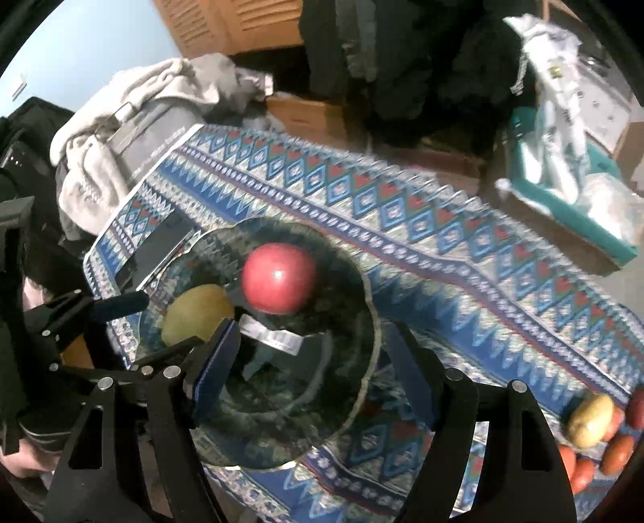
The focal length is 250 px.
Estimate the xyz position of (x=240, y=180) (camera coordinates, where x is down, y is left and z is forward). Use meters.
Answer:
(-0.120, 0.107, 0.350)

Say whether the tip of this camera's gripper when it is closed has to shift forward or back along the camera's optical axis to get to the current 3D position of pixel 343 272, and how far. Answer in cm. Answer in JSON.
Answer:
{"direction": "forward", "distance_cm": 8.0}

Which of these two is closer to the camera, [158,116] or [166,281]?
[166,281]

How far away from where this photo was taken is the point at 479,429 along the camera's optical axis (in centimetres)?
14.6

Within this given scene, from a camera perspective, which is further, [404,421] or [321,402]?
[321,402]

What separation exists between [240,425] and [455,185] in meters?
0.640

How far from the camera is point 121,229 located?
1.213 ft

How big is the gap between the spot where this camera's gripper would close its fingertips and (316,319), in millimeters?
108

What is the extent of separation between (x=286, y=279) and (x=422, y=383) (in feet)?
0.463

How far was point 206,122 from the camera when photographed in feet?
1.588

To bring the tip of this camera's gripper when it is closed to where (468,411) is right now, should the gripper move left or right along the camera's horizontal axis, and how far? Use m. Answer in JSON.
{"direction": "right", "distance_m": 0.044}

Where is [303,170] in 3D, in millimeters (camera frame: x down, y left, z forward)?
(-120, 11, 317)

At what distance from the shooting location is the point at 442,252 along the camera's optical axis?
8.86 inches

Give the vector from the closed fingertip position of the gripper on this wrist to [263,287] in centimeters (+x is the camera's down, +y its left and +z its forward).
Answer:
(-1.4, 4.1, 7.4)

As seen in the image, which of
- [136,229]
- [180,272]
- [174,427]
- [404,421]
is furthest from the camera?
[136,229]

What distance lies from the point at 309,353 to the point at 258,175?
0.837ft

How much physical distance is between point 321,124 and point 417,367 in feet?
2.631

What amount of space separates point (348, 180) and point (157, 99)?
1.467 feet

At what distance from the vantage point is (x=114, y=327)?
0.263 metres

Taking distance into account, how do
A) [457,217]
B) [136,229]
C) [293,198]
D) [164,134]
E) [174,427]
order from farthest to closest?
[164,134] → [136,229] → [293,198] → [457,217] → [174,427]

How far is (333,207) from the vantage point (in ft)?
0.956

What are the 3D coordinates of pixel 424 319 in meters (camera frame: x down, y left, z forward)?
(0.051, -0.097, 0.195)

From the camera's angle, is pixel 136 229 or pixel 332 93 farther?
pixel 332 93

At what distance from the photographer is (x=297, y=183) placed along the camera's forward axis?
1.044ft

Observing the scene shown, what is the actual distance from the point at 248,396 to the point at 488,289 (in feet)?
0.823

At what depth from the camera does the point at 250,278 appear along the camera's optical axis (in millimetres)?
214

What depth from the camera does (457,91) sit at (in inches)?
13.97
